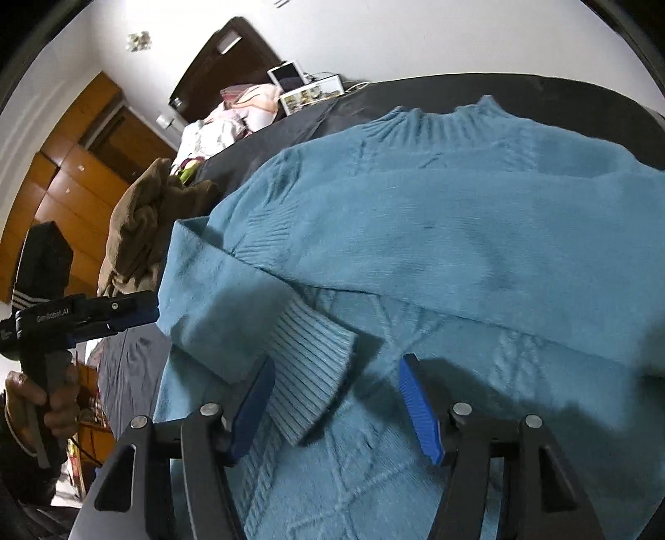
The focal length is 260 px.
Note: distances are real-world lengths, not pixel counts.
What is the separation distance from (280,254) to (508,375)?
0.164m

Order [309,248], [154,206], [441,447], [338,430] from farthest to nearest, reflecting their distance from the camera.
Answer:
[154,206] → [309,248] → [338,430] → [441,447]

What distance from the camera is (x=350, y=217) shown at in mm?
165

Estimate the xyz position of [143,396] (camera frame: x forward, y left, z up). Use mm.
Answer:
(268, 270, -153)

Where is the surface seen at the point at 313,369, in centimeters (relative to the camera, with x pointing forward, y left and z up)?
(13.9, 1.1, -4.5)

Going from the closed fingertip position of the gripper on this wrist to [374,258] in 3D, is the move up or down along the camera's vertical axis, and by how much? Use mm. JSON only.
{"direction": "up", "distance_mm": 54}

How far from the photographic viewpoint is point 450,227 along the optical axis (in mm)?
128

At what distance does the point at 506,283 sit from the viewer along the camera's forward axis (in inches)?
4.12

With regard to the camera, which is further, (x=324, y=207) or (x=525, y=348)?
(x=324, y=207)

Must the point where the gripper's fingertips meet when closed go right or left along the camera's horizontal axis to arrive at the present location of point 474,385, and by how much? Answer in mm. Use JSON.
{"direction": "right", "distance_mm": 64}

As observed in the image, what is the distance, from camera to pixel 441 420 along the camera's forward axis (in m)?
0.068

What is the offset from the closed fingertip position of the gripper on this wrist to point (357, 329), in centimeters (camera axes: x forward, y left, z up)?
(1.3, -1.2, 1.4)

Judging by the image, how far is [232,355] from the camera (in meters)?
0.171

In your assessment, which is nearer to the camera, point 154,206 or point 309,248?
point 309,248

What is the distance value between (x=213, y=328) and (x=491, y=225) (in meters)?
0.202

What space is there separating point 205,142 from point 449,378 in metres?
1.527

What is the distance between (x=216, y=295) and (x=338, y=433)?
0.144 meters

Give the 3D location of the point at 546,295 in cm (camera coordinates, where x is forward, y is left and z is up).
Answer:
(9.1, -10.2, -0.3)

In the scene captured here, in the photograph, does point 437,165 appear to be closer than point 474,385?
No

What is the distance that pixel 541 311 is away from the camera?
92 mm

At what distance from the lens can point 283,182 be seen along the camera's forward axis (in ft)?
0.764

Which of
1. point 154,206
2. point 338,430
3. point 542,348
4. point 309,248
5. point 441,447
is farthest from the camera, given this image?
point 154,206

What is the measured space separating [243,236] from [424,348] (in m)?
0.186

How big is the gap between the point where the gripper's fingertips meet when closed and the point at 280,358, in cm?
4.3

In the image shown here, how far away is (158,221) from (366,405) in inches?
15.89

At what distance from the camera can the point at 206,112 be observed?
4.635ft

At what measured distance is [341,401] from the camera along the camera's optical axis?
13.0 centimetres
